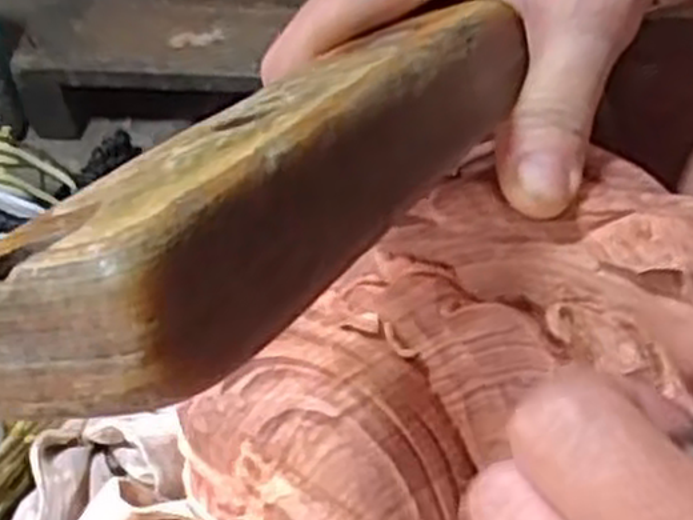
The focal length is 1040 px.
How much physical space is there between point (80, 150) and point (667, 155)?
1.416 ft

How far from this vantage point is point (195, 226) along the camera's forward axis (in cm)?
13.5

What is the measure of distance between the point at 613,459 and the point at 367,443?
0.331ft

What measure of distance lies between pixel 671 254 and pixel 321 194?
9.3 centimetres

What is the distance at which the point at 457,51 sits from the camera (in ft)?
0.712

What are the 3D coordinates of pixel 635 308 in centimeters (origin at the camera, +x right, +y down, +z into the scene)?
(6.2, 1.1, 23.3)

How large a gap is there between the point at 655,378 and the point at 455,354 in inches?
1.99

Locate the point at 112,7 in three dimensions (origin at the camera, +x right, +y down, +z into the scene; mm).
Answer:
(-141, -152, 614)

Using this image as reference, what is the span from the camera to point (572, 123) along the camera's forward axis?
0.240 m

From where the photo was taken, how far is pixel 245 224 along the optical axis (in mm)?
146

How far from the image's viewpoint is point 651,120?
0.287 metres

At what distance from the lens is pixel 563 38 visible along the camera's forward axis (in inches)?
9.41

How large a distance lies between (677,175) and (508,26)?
72 mm

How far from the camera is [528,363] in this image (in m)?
0.252

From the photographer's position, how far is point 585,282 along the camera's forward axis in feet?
0.784

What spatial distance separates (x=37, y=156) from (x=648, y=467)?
1.370 feet

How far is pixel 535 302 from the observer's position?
249 mm

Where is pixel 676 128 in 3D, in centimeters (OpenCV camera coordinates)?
(8.8, -3.5, 28.7)
